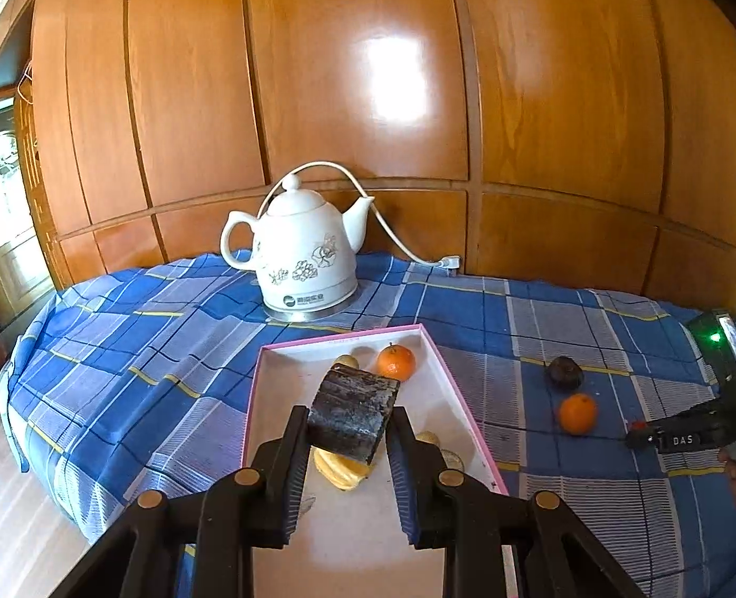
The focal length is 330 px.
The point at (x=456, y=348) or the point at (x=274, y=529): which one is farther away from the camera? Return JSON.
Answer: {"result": "point at (x=456, y=348)"}
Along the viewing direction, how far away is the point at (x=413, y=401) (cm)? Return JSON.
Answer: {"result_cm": 30.1}
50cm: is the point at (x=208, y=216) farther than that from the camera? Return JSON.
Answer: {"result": true}
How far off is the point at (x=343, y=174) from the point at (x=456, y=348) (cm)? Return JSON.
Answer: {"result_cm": 36.2}
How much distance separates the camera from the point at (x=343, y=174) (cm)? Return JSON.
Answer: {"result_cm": 55.1}
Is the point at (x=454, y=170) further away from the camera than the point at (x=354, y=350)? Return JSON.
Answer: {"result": true}
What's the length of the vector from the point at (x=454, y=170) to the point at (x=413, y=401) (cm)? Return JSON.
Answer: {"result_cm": 38.4}
